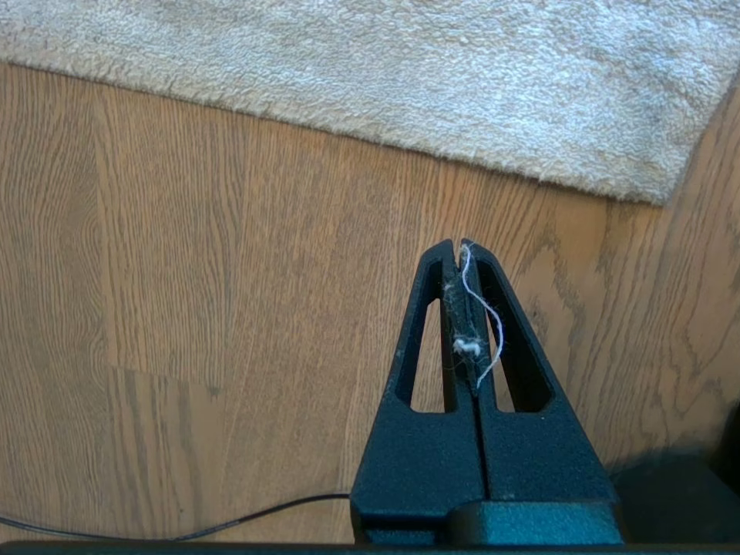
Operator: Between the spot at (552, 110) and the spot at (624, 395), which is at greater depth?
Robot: The spot at (624, 395).
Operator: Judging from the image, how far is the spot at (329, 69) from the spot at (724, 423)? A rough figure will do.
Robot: It's about 51 centimeters.
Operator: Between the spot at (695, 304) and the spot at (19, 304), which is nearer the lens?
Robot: That would be the spot at (695, 304).
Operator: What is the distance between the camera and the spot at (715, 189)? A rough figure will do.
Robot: Around 40 centimeters.
